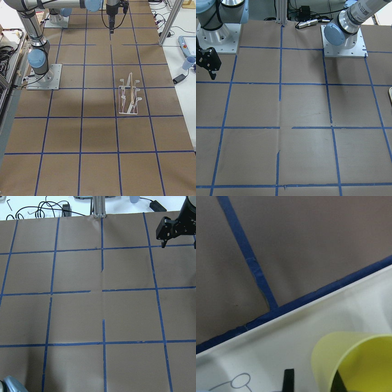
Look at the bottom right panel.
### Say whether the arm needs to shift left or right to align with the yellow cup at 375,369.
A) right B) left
A)

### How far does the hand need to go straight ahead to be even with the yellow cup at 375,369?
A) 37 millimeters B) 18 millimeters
A)

